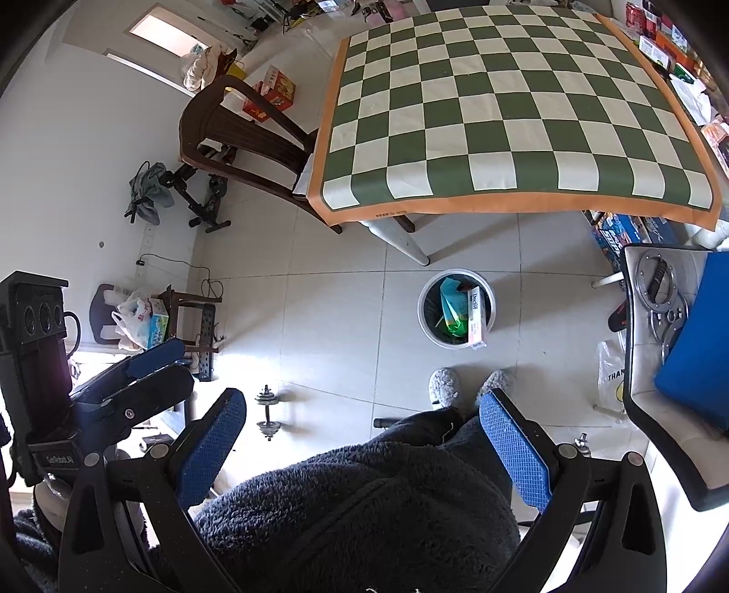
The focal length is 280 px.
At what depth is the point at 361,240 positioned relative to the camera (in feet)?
4.017

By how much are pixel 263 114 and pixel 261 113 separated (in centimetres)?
1.2

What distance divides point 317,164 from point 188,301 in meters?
1.418

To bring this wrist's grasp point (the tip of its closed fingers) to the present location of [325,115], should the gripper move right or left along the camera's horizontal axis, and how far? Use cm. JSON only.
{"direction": "left", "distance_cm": 8.2}

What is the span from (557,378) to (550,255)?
437mm

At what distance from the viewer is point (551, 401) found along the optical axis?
80.0 centimetres

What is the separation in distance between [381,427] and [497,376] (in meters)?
0.501

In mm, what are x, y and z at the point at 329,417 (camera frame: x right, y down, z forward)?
(-151, 473, 1220)

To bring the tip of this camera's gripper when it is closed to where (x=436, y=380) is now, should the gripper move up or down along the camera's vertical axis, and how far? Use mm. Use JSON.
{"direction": "down", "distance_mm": 202}

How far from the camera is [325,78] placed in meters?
1.508

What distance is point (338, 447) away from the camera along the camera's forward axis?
3.897 ft

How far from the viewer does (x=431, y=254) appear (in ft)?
3.495

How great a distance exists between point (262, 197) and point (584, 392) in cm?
194.4

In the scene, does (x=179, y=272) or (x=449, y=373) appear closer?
(x=449, y=373)

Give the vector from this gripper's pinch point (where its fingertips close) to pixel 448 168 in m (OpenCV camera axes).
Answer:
(0.128, -0.255, 0.245)

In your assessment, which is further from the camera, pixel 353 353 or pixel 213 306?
pixel 213 306

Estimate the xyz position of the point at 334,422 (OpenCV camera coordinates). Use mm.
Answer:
(-127, 490, 1207)

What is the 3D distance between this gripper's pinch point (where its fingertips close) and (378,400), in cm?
103.8

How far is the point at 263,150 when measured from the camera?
0.775 metres

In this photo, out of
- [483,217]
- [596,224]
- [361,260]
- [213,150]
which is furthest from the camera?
[213,150]

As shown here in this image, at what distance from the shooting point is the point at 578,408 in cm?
74.5

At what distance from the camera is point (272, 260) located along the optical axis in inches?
58.75

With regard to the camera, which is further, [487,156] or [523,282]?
[523,282]

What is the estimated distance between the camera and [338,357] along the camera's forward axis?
1226 millimetres

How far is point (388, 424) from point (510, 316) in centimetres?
62.1

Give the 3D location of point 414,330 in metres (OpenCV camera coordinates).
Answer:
(0.199, 0.066, 1.072)

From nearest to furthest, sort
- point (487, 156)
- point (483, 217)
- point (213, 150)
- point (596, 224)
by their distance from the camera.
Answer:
point (487, 156), point (596, 224), point (483, 217), point (213, 150)
